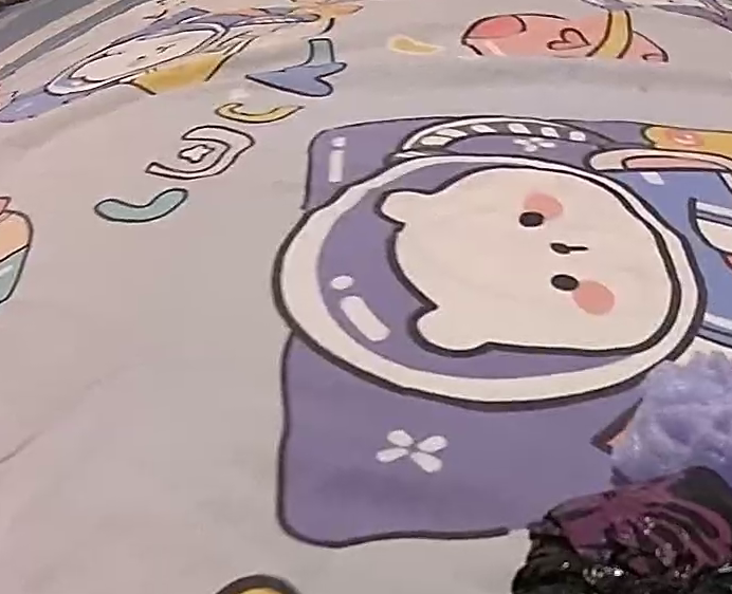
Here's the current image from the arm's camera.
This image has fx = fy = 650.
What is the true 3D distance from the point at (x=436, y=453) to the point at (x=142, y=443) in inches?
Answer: approximately 3.7 inches
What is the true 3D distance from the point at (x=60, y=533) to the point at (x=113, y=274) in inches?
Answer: approximately 4.9 inches
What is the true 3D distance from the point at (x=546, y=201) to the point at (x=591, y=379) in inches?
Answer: approximately 4.3 inches
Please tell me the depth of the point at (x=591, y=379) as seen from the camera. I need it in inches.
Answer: approximately 7.7 inches
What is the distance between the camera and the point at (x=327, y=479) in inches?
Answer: approximately 7.0 inches
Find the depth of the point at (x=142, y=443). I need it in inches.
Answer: approximately 7.7 inches
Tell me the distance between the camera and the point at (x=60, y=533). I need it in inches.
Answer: approximately 6.8 inches
